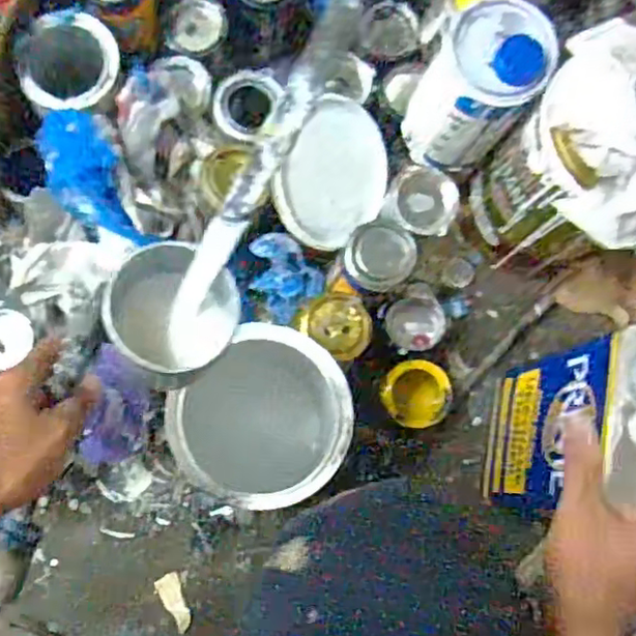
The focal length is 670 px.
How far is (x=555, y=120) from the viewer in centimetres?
66.1

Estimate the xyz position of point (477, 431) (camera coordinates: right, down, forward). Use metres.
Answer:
(0.183, 0.142, 0.824)

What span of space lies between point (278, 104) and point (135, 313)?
35.8 cm

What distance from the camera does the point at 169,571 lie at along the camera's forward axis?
726mm

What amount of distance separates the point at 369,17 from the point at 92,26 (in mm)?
308

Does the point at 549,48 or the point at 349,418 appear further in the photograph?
the point at 549,48

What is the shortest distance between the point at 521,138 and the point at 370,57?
21.0cm

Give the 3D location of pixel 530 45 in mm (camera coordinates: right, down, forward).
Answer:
(185, -240, 697)

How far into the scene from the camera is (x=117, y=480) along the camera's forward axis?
0.74m

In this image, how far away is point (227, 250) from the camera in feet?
1.32

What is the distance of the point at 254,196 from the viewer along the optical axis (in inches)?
14.62

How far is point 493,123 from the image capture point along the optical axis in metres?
0.75

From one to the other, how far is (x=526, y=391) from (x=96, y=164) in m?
0.50

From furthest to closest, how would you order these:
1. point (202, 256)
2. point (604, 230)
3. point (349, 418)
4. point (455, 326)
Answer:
point (455, 326) > point (604, 230) > point (349, 418) > point (202, 256)

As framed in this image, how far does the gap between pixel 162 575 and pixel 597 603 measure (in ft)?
1.58

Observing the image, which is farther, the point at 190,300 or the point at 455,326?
the point at 455,326

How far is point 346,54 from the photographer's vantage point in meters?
0.82

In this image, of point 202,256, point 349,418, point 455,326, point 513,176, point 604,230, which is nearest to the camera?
point 202,256

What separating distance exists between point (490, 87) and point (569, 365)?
0.870 ft

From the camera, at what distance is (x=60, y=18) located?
723 millimetres

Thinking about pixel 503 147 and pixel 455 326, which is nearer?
pixel 503 147

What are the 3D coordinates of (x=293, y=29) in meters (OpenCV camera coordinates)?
(-0.038, -0.314, 0.821)

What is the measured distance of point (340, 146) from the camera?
753 mm
